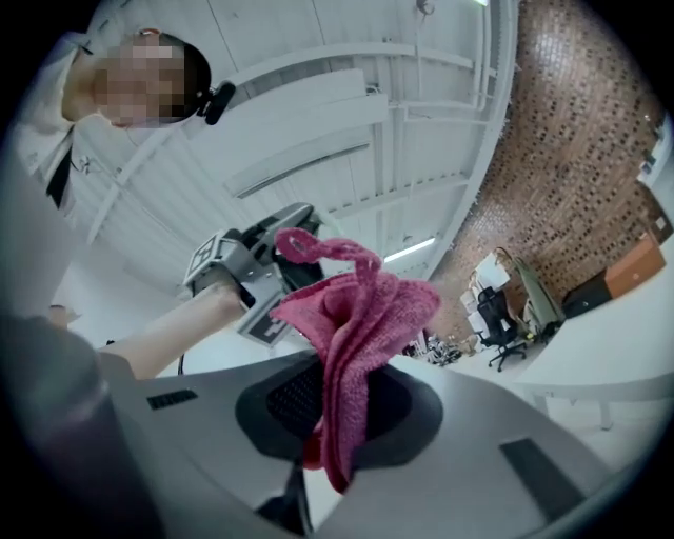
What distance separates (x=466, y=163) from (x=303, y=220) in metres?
3.391

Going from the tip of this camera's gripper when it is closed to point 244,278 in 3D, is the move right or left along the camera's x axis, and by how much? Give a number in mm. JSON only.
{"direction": "left", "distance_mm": 91}

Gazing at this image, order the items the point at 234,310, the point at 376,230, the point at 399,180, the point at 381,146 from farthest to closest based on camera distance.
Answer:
the point at 376,230
the point at 399,180
the point at 381,146
the point at 234,310

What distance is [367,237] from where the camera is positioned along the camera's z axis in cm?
300.1

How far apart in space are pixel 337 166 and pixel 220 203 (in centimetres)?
147.3

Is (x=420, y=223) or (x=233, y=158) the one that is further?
(x=420, y=223)

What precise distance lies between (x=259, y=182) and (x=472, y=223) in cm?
348.1

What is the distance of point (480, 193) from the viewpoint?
6.540 ft

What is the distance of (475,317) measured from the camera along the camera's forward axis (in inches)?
109.26

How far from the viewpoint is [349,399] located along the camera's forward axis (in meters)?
0.077

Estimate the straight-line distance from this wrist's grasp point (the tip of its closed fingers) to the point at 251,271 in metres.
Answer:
0.111

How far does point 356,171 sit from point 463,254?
2.909m

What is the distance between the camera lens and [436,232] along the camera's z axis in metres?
3.532

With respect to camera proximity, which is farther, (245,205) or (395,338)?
(245,205)

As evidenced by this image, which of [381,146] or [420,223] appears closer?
[381,146]

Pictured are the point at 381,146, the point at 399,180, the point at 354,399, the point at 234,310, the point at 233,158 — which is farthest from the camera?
the point at 399,180

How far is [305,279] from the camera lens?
0.643ft

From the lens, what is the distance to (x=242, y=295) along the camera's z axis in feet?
0.487

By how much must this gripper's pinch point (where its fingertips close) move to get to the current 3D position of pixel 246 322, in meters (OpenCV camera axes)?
(-0.073, -0.009, 0.015)

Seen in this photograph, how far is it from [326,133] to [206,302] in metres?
1.547

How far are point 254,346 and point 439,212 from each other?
572.7cm

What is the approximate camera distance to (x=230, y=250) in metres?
0.141

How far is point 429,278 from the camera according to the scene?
16.176 feet

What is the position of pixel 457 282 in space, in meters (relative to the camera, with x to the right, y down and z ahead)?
(2.979, 0.292, 3.497)

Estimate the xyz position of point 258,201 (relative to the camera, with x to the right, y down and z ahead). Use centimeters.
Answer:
(-100.7, -86.1, 174.7)

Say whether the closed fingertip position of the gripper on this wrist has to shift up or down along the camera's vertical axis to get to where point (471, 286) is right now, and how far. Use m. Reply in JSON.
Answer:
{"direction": "down", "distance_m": 0.236}

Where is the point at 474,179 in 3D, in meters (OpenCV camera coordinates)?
(2.258, -1.545, 1.975)
